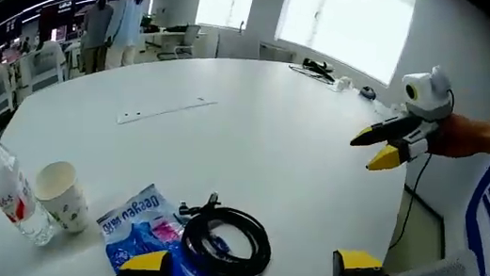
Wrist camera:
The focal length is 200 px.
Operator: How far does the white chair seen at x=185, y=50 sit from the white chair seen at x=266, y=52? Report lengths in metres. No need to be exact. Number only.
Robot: 1.40
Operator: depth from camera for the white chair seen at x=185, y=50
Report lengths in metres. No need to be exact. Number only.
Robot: 2.60
